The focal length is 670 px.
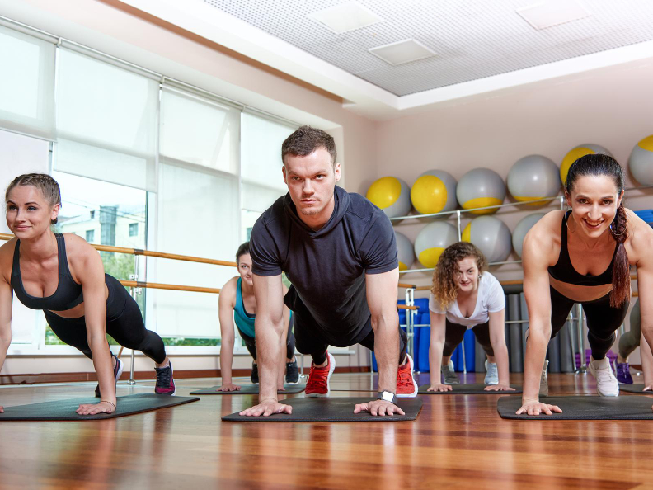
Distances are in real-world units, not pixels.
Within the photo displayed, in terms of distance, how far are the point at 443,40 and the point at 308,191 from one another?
4478 millimetres

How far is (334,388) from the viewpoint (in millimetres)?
3891

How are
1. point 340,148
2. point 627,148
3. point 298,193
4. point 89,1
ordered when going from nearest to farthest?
point 298,193 → point 89,1 → point 627,148 → point 340,148

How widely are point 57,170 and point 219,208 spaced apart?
162cm

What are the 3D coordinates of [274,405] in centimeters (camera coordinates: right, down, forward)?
(-16, 49, 207)

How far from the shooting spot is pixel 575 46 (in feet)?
20.2

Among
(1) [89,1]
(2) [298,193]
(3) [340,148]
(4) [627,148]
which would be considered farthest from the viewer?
(3) [340,148]

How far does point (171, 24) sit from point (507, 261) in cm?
364

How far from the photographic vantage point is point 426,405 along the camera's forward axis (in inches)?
100

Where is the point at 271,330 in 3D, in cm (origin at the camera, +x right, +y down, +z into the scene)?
(-18, 28, 219)

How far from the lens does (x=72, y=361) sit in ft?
15.8

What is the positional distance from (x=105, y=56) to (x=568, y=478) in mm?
5171

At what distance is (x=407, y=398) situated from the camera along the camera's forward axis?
287cm

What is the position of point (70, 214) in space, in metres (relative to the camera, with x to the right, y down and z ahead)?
(-1.89, -0.23, 4.97)

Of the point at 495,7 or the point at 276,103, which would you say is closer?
the point at 495,7

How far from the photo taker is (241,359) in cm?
607

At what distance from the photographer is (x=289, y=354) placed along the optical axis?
3984mm

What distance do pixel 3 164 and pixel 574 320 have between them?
4818 mm

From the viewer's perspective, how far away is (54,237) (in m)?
2.32

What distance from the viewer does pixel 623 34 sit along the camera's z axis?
592cm

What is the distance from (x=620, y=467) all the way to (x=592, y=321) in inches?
76.2

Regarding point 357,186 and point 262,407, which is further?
point 357,186

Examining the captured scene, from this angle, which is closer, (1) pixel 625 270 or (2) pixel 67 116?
(1) pixel 625 270
